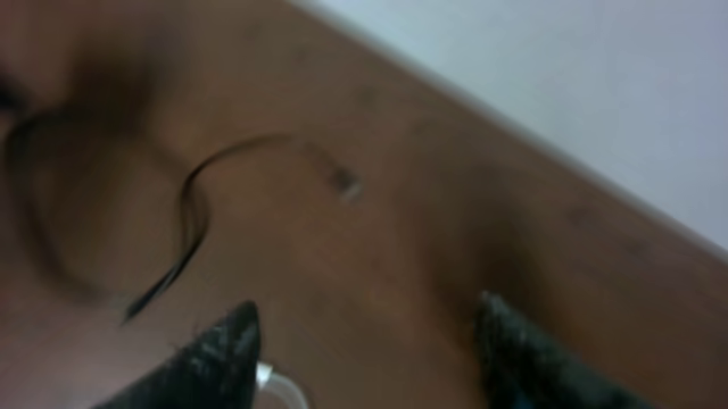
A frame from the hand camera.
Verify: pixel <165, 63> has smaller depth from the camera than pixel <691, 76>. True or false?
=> False
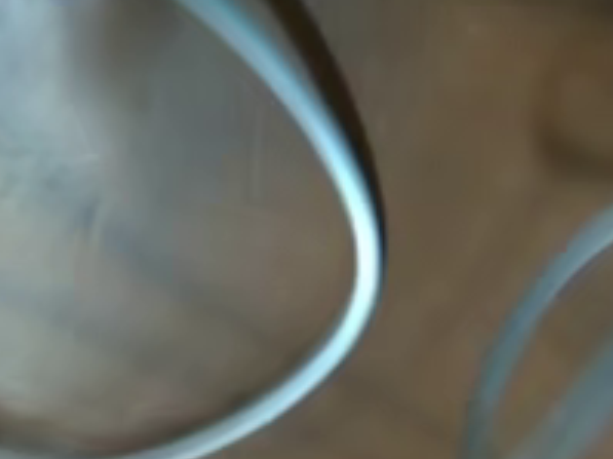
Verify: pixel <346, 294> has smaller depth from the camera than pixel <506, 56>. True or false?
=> False
